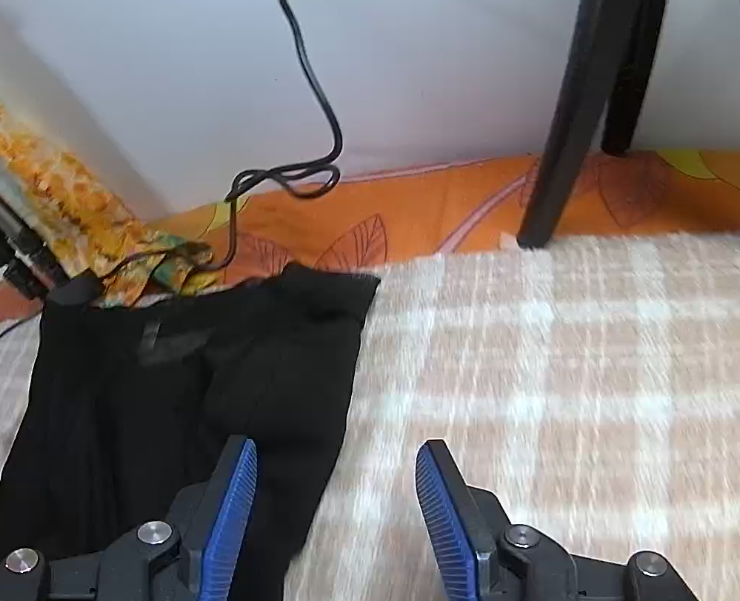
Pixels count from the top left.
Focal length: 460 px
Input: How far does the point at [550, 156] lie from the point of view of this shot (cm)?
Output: About 15.2 cm.
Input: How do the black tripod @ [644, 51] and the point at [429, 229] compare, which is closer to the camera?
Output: The black tripod @ [644, 51].
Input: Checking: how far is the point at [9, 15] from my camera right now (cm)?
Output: About 17.4 cm.
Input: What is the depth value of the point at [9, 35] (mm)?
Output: About 186 mm.
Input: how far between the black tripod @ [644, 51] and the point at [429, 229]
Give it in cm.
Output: About 13.0 cm.
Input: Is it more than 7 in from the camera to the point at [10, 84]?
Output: Yes.
